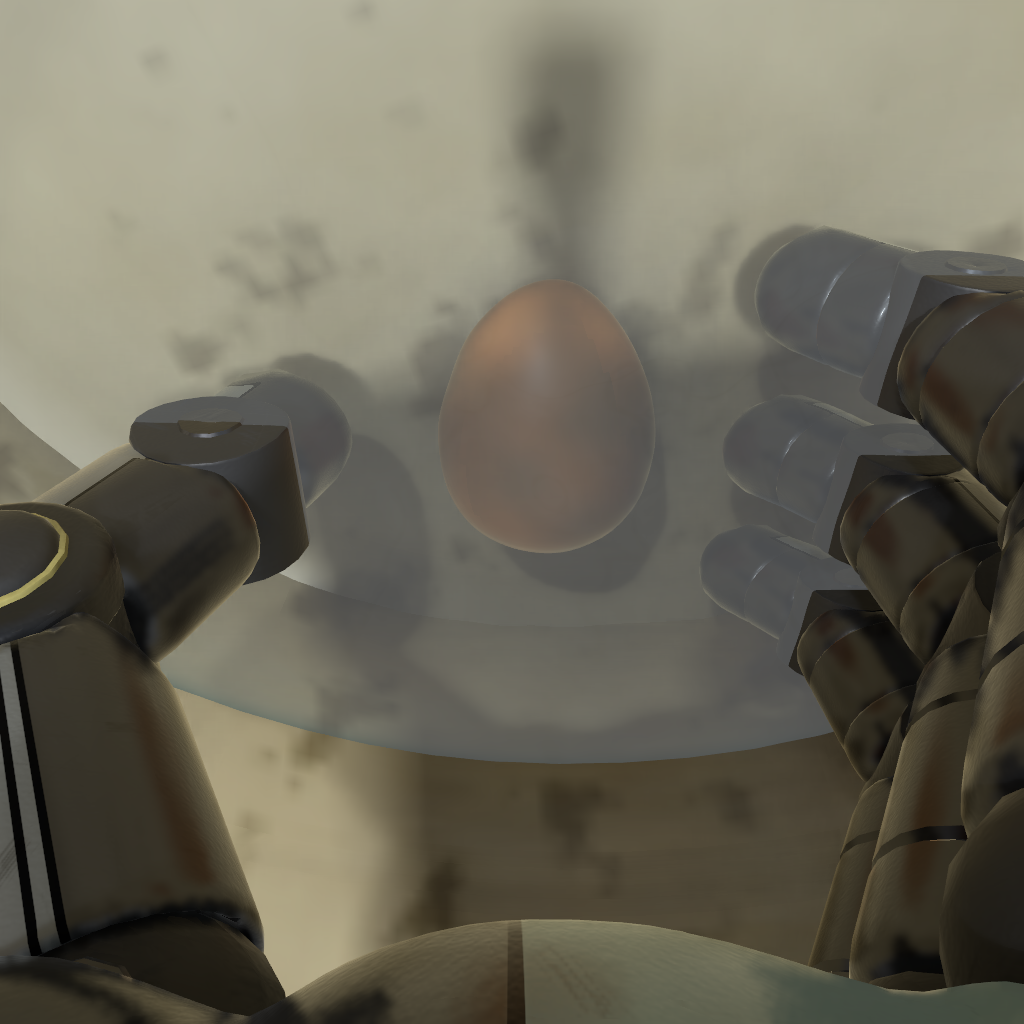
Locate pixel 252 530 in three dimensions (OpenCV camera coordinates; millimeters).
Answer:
(-41, 3, 123)

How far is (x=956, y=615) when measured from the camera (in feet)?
0.350

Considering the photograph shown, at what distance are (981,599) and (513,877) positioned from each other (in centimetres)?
11.1

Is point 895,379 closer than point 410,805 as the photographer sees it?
Yes

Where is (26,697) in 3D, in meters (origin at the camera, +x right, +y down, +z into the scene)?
(-0.050, 0.019, 0.080)

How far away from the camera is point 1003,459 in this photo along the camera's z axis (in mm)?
94

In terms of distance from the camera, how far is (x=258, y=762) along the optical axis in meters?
0.167

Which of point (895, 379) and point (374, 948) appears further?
point (374, 948)

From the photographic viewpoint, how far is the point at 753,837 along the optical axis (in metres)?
0.163

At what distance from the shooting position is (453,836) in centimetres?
16.8

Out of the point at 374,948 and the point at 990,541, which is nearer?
the point at 990,541

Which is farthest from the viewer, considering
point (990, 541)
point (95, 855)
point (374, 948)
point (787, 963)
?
point (374, 948)

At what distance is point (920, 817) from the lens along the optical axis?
8.1 cm

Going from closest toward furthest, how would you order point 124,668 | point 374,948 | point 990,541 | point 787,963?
point 787,963, point 124,668, point 990,541, point 374,948

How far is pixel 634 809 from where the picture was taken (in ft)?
0.564

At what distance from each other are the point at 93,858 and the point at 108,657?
2.7 cm

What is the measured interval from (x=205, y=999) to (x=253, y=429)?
0.279 feet

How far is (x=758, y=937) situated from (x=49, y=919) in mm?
137

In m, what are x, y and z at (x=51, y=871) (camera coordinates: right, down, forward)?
(-0.039, 0.030, 0.066)

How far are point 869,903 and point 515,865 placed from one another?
0.331 ft

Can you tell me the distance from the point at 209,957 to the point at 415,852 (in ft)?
0.349

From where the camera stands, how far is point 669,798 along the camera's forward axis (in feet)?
0.565

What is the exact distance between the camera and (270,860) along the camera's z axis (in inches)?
6.31
